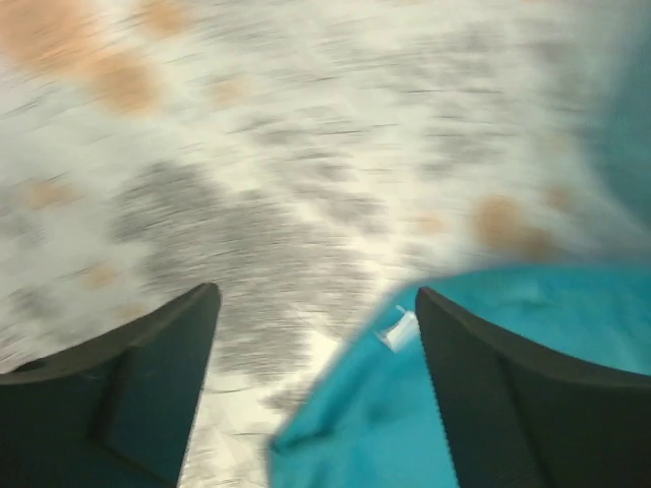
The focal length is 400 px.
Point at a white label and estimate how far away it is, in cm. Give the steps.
Location: (405, 329)
Opposite edges: (390, 348), (413, 312)
Apparent size = sqrt((413 - 390)^2 + (348 - 312)^2) = 43 px
True size: about 2.7 cm
Distance from the camera = focal length * true size / apparent size = 400 * 2.7 / 43 = 25.1 cm
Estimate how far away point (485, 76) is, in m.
0.244
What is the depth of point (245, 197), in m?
0.217
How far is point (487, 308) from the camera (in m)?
0.269
